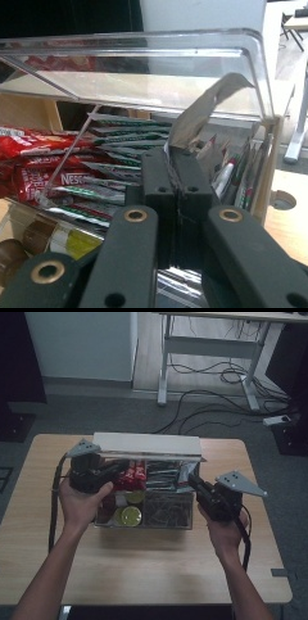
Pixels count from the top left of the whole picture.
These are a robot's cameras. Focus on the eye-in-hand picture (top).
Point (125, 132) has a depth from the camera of 8.1 in.
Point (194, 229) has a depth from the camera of 3.2 in.
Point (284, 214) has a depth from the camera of 17.0 in.
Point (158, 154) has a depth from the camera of 4.4 in.
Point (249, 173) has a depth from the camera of 6.1 in.
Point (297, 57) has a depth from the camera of 130.1 in.
